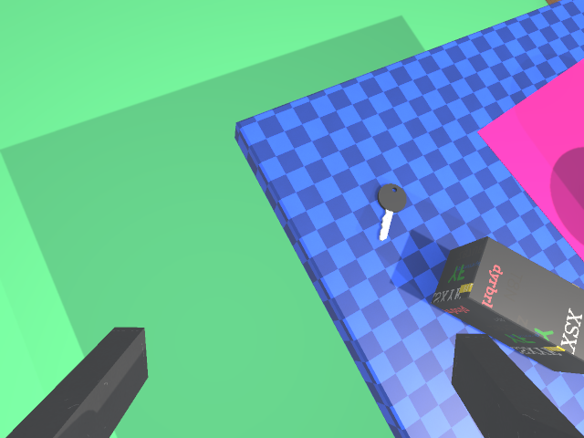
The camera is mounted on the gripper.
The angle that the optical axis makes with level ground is 70°.
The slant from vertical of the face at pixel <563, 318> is 90°.
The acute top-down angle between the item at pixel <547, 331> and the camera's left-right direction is 27°.
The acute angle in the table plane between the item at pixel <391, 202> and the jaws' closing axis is 90°.
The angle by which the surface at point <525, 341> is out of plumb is 0°.
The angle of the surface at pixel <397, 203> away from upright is 90°.
